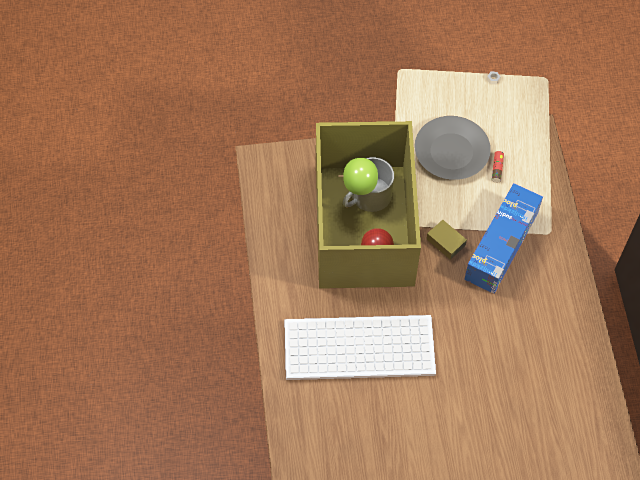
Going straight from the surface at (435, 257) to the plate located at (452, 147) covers 0.9 feet.
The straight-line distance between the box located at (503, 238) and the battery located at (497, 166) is 0.7 feet.
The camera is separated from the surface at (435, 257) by 8.8 feet.
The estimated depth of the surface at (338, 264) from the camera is 8.4 feet.
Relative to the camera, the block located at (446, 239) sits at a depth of 8.8 feet.
